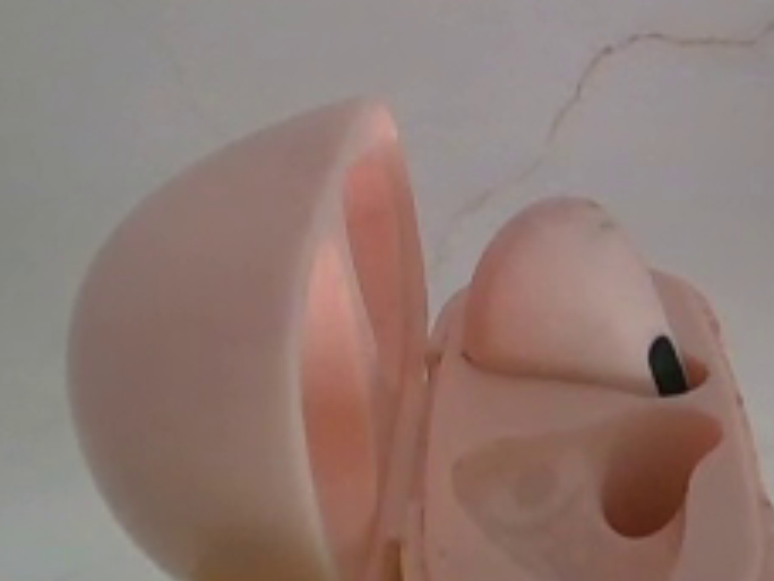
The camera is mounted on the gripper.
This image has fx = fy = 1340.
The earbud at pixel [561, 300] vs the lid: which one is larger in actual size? the lid
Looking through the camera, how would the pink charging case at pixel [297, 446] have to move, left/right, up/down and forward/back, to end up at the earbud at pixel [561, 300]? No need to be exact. right: 12 millimeters, then up: 4 millimeters, then forward: 21 millimeters
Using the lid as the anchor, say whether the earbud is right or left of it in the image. right
